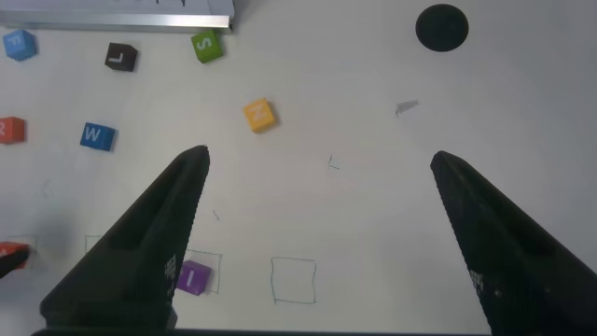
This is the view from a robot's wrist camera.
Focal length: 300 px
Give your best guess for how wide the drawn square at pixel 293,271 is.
4.8 centimeters.
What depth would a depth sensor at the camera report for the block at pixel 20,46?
38.9 centimeters.
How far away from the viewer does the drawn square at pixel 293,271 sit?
33.8 centimeters.
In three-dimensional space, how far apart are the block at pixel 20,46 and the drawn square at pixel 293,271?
45.2 centimeters.
